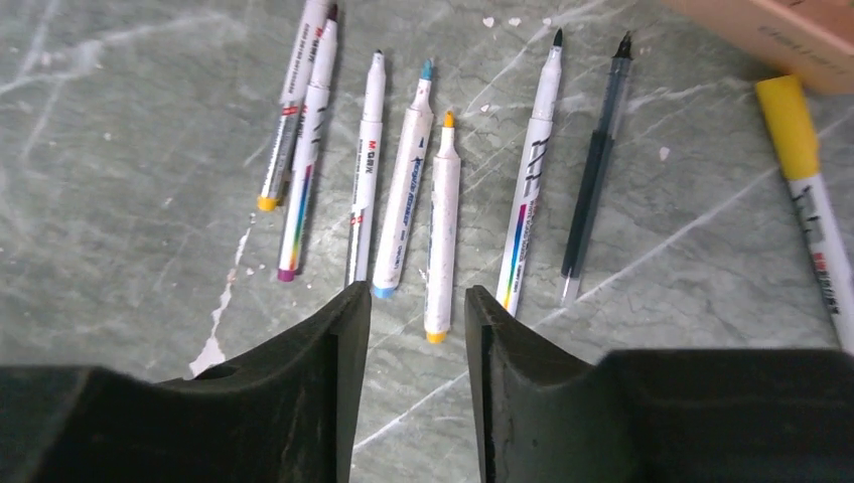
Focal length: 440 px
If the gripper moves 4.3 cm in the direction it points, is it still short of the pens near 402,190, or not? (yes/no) Yes
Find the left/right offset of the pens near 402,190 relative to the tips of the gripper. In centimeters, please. Roughly 1.0 cm left for the pens near 402,190.
